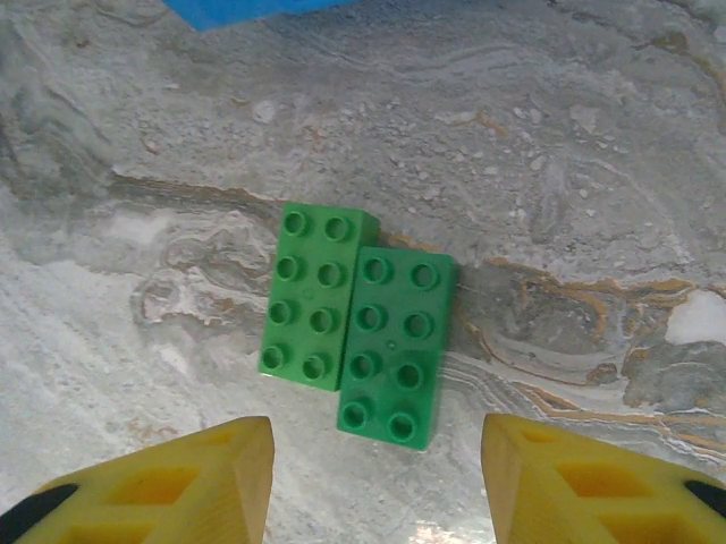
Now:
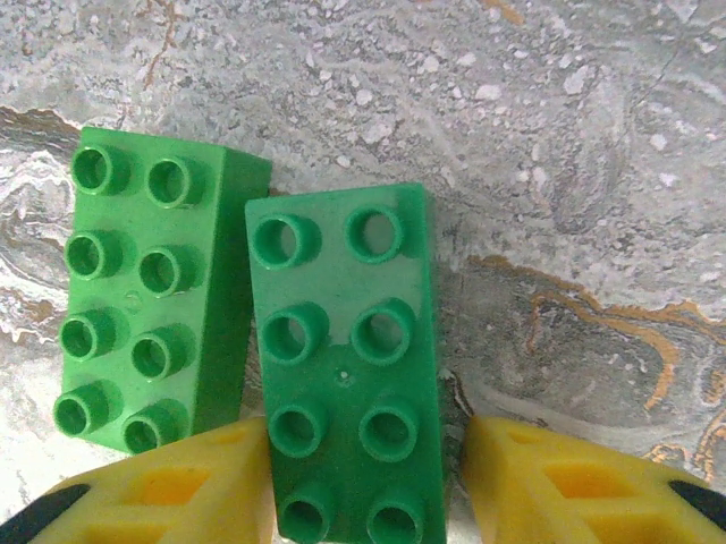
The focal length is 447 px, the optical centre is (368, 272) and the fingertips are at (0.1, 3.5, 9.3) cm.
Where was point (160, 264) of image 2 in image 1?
[329, 271]
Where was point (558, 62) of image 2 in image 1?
[527, 154]
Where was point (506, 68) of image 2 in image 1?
[500, 158]
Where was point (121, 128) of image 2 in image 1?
[283, 196]
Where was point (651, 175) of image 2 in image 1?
[581, 210]
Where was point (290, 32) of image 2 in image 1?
[382, 143]
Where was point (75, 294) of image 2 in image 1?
[278, 288]
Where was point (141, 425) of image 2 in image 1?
[312, 361]
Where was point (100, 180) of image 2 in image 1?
[297, 228]
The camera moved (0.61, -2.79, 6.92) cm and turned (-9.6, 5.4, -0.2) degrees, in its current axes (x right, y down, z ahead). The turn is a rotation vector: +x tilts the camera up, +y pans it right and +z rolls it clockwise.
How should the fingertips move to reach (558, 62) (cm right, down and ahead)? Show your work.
Match in image 1: (527, 154)
Lens distortion: small
Without the rotation = (527, 154) rotated by (9.6, -5.4, 0.2) degrees = (489, 75)
Parallax in x = 489 - 558 = -69 px
Pixels from centre = 489 - 368 = 121 px
Depth = (focal length × move right - pixels from centre × move ahead) / parallax = (447 × 0.61 - 121 × 6.92) / (-69) = (272.67 - 837.32) / (-69) = -564.65 / (-69) = 8.2 cm
Right of the camera = (x - centre x) × depth / focal length = (558 - 368) × 8.2 / 447 = 3.5 cm
Down from the camera = (y - centre y) × depth / focal length = (62 - 272) × 8.2 / 447 = -3.9 cm
Offset = (right, down, depth) - fingertips = (3.5, -3.9, 8.2) - (0.1, 3.5, 9.3) = (3.4, -7.4, -1.1) cm
Would the fingertips close on that exact spot? no
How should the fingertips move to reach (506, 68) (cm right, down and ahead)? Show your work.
Match in image 1: (500, 158)
Lens distortion: small
Without the rotation = (500, 158) rotated by (9.6, -5.4, 0.2) degrees = (462, 78)
Parallax in x = 462 - 506 = -44 px
Pixels from centre = 462 - 368 = 94 px
Depth = (focal length × move right - pixels from centre × move ahead) / parallax = (447 × 0.61 - 94 × 6.92) / (-44) = (272.67 - 650.48) / (-44) = -377.81 / (-44) = 8.6 cm
Right of the camera = (x - centre x) × depth / focal length = (506 - 368) × 8.6 / 447 = 2.7 cm
Down from the camera = (y - centre y) × depth / focal length = (68 - 272) × 8.6 / 447 = -3.9 cm
Offset = (right, down, depth) - fingertips = (2.7, -3.9, 8.6) - (0.1, 3.5, 9.3) = (2.6, -7.4, -0.7) cm
Would the fingertips close on that exact spot? no
